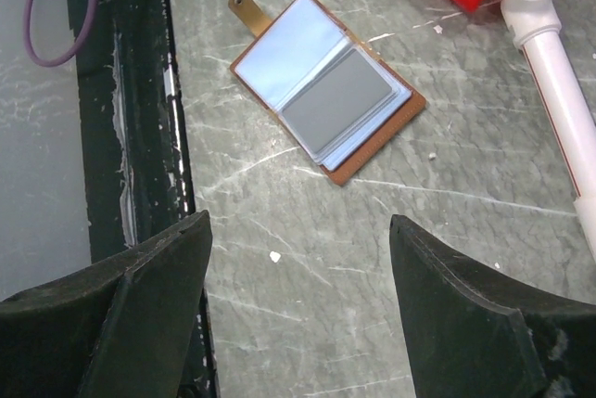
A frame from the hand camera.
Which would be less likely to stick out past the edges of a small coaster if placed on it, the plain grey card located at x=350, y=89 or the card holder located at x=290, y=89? the plain grey card
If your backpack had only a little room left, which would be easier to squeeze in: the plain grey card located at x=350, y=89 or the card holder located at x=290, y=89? the plain grey card
